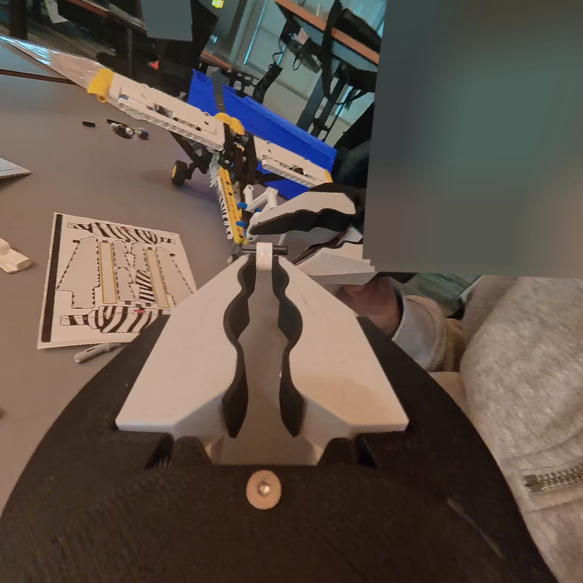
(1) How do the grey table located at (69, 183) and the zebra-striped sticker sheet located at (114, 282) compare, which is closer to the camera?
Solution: The zebra-striped sticker sheet
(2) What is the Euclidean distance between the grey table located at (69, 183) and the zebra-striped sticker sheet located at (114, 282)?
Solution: 14.7 cm
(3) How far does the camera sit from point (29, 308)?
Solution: 16.3 cm
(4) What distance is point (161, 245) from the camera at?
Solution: 26.9 cm
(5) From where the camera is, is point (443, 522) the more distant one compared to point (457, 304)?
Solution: No
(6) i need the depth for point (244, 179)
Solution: 30.4 cm
